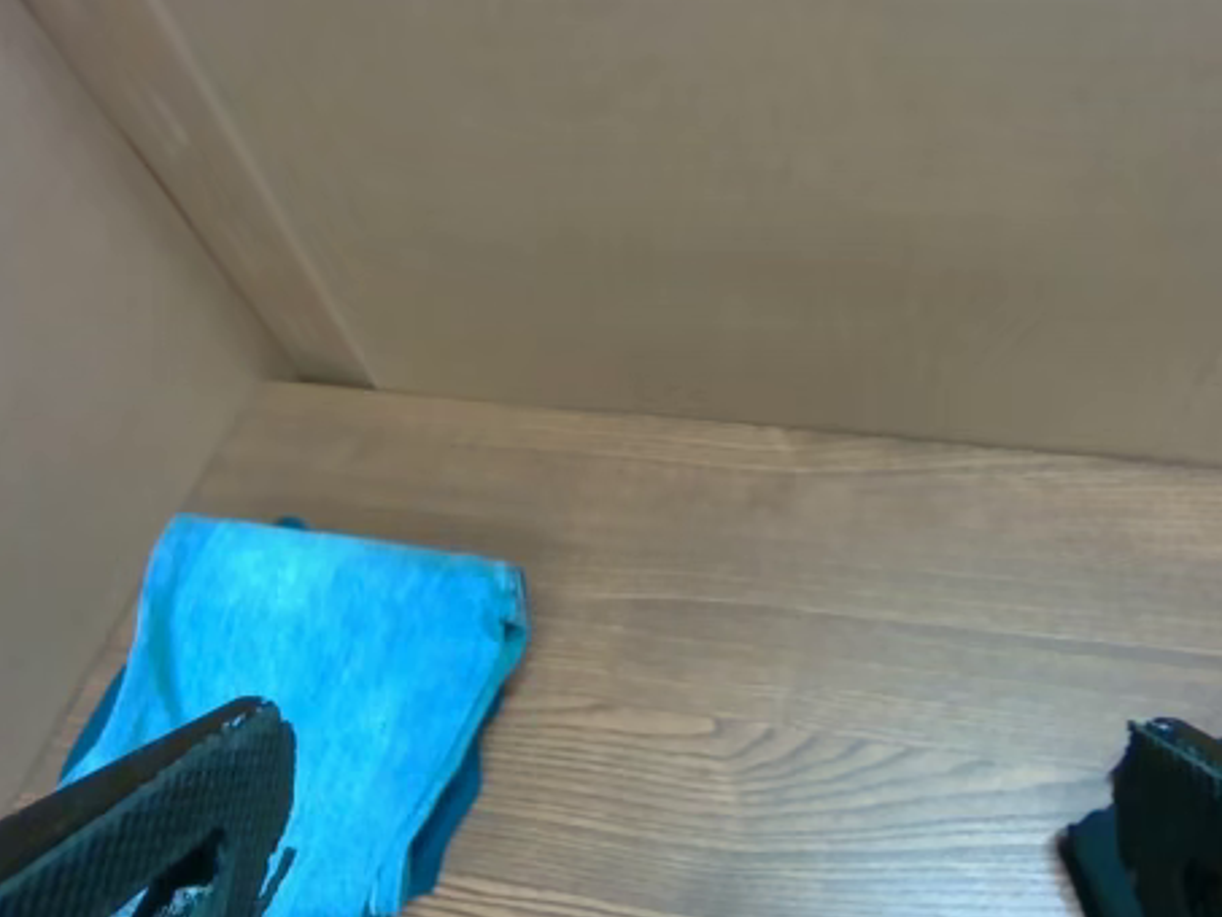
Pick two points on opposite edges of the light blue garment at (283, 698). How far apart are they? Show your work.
True size: about 21.8 cm
Opposite edges: (136, 640), (457, 768)
Size in pixels = sqrt((457 - 136)^2 + (768 - 640)^2) = 346 px
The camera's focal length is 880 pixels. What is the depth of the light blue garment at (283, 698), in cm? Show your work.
Distance from the camera = focal length * true size / size in pixels = 880 * 21.8 / 346 = 55.4 cm
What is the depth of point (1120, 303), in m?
0.581
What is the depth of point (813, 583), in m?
0.664
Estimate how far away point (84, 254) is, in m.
0.612
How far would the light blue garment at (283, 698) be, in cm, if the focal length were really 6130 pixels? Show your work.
Distance from the camera = focal length * true size / size in pixels = 6130 * 21.8 / 346 = 386.2 cm
